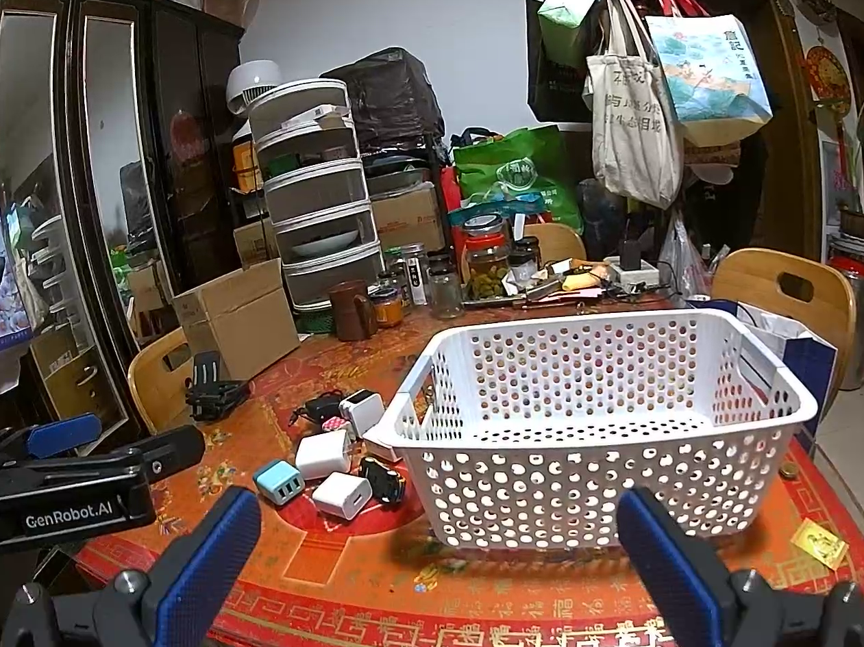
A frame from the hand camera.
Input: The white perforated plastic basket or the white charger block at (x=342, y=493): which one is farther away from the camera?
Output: The white perforated plastic basket.
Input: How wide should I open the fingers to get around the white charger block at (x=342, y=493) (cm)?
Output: 5.0 centimetres.
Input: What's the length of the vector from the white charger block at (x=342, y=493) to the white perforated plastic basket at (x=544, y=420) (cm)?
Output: 23.3 centimetres.
